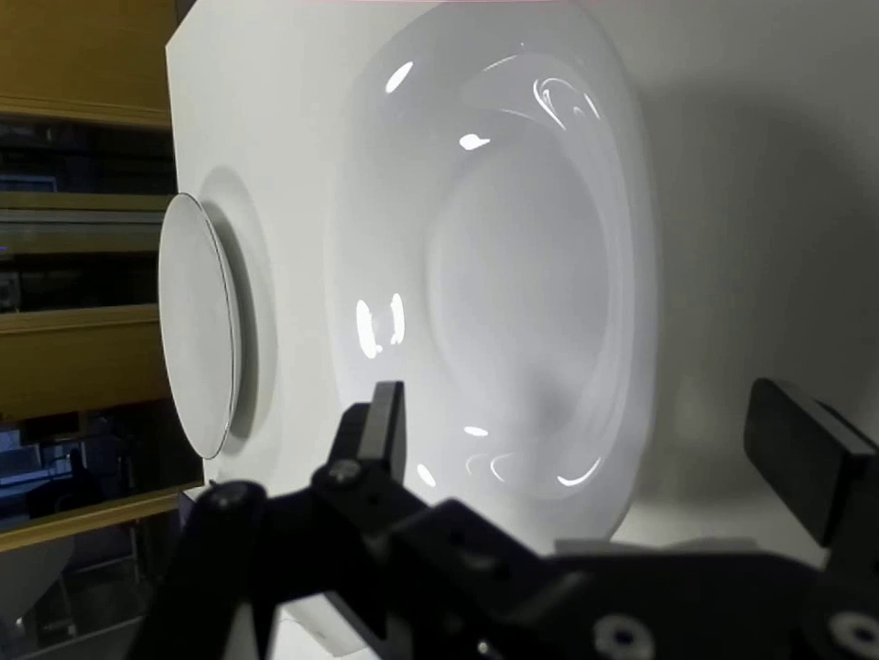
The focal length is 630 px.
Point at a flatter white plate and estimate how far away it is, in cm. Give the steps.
Pixel: (198, 296)
Opposite edges: (188, 195), (212, 457)
Size in pixels = √((212 - 188)² + (457 - 195)²) = 263 px
Physical size ≈ 24.8 cm
Distance = focal length · physical size / size in pixels = 630 · 24.8 / 263 = 59.4 cm
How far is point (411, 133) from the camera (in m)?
0.286
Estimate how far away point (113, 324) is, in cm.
311.6
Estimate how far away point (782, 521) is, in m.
0.187
